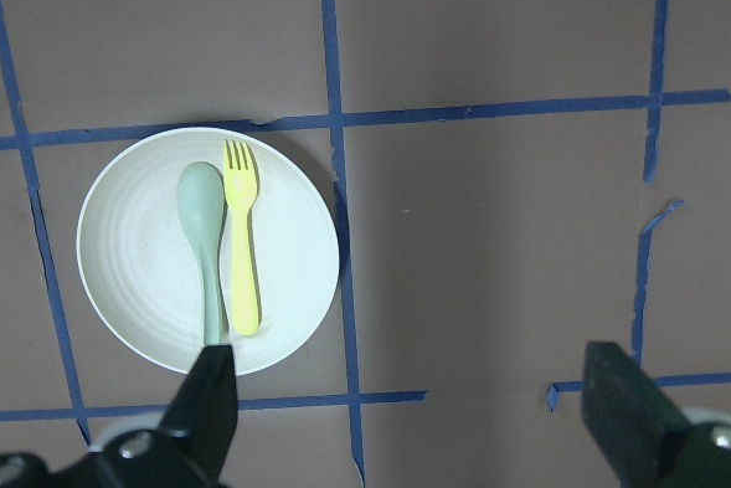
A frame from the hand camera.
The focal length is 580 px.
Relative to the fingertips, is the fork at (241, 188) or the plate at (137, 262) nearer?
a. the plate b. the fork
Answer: b.
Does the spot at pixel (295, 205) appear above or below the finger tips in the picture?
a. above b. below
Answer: a.
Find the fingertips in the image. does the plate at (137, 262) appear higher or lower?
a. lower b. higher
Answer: b.
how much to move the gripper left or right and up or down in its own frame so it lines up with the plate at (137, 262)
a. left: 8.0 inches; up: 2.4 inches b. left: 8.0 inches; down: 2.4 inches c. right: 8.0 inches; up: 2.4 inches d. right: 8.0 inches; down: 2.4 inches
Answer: b.
